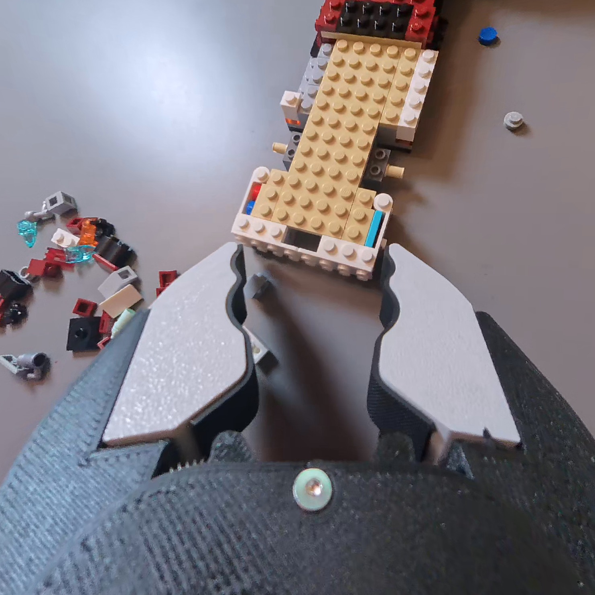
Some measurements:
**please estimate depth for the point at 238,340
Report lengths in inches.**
about 3.3 in

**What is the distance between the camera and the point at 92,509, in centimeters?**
about 5.6 cm

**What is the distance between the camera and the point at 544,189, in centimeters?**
about 13.4 cm

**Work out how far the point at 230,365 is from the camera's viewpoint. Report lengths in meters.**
about 0.077 m

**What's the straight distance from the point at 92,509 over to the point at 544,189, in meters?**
about 0.182 m

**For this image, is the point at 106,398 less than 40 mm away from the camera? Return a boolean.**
false

